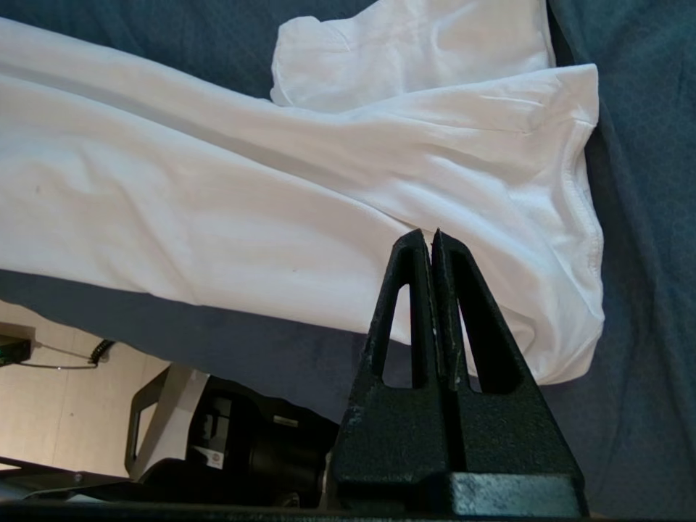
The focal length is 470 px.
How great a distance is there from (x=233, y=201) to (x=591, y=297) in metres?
0.277

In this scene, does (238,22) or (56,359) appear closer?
(238,22)

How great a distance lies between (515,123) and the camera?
31.7 cm

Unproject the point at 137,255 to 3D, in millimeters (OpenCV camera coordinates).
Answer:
(-176, -4, 406)

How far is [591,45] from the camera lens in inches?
13.24

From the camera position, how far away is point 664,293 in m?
0.308

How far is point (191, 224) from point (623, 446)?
0.378 metres

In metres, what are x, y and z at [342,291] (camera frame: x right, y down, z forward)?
(-0.003, 0.023, 0.353)

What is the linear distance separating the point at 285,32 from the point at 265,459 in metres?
0.788

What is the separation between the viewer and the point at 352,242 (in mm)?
352

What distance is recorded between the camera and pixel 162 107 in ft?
1.320

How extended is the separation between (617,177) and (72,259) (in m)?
0.461

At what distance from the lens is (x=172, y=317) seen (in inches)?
17.00

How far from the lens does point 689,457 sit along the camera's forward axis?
12.26 inches

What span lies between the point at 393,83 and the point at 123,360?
3.955ft

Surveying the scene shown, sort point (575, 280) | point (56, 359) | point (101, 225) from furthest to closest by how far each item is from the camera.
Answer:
point (56, 359) > point (101, 225) > point (575, 280)

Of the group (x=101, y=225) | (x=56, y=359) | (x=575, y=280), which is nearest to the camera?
(x=575, y=280)

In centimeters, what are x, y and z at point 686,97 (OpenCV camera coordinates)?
(24.9, -12.0, 31.9)

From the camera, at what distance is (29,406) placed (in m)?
1.418

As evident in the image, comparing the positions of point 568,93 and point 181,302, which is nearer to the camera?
point 568,93

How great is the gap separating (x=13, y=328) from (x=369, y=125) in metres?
1.482

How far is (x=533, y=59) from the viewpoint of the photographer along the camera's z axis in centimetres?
34.4
